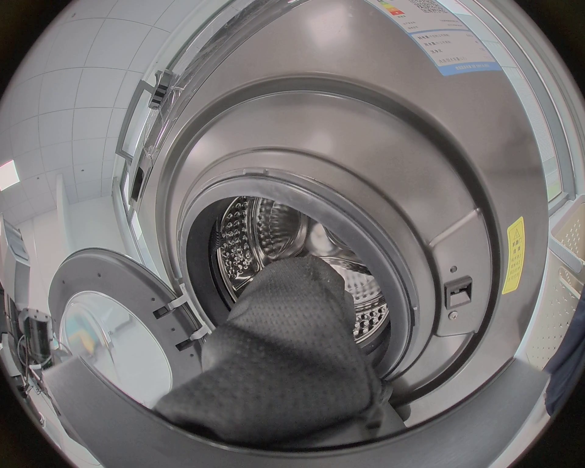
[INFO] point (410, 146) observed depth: 2.7 in
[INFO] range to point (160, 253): 9.7 in
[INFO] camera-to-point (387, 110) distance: 2.6 in
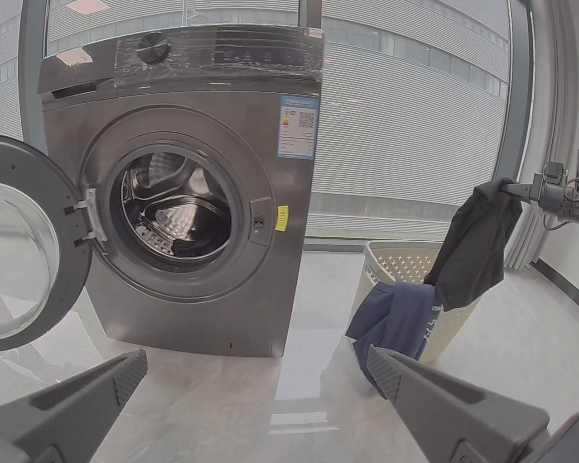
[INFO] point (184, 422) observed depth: 17.8 in
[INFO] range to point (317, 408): 21.7 in
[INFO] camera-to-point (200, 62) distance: 12.7 in
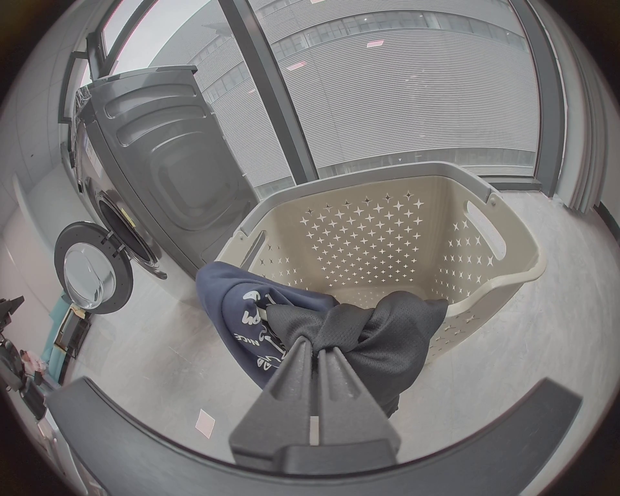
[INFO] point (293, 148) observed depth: 27.4 in
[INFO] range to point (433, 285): 13.6 in
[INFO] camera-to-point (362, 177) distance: 11.1 in
